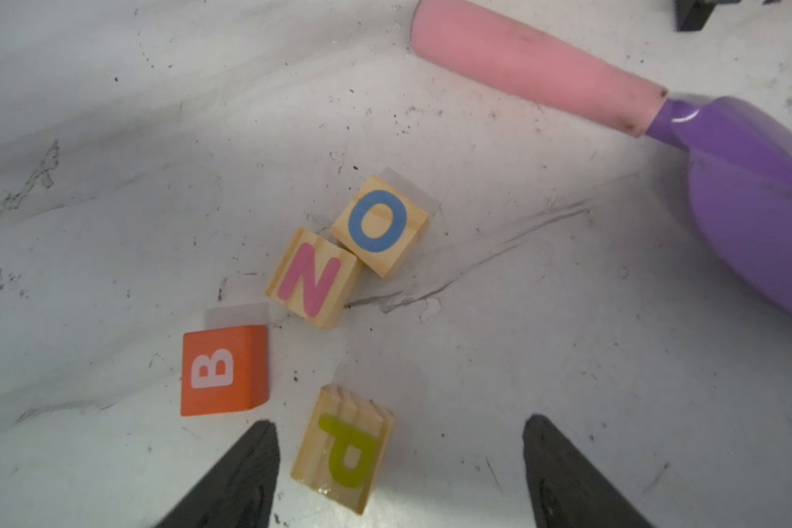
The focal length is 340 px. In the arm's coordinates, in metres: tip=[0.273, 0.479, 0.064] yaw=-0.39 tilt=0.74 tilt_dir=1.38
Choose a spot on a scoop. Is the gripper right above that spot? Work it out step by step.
Scoop: pixel (784, 221)
Spot straight below the gripper: (417, 409)
Gap right in the image ≈ 0.120 m
Gap up in the image ≈ 0.059 m
Image right, in the arm's axes = (cos(yaw), sin(yaw)) = (cos(-0.39), sin(-0.39)) = (0.925, -0.380)
Image up, in the arm's axes = (-sin(yaw), cos(yaw)) = (0.380, 0.925)
Move = gap right × image right + gap up × image up = 0.120 × (0.925, -0.380) + 0.059 × (0.380, 0.925) = (0.133, 0.009) m
Goal = tip + move = (0.273, 0.479) + (0.133, 0.009) = (0.406, 0.488) m
Distance to move = √(0.133² + 0.009²) = 0.133 m
Lined up (within 0.02 m)? 0.133 ≥ 0.02, so no
